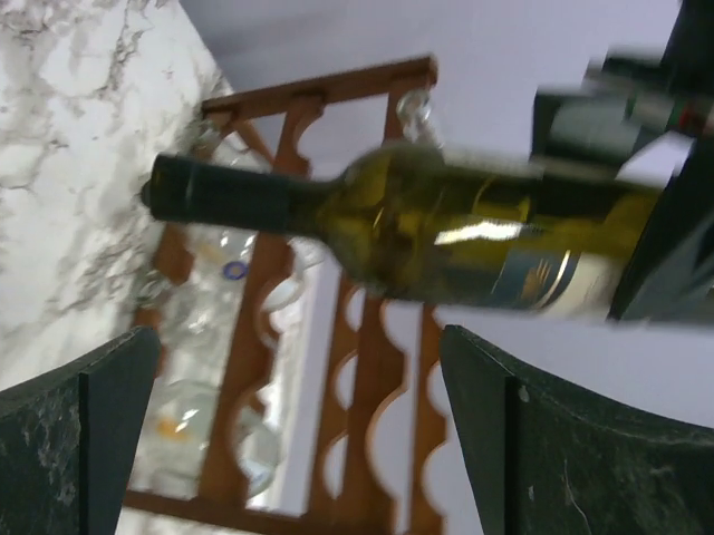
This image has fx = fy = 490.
> In the camera's view, shifting the gripper which way, right or left, would narrow the sideways gap to the wine bottle at (475, 231)?
Right.
> Scanning sideways across the image, starting from which edge, right or left, would the wine bottle at (475, 231) turn up later?
Left.
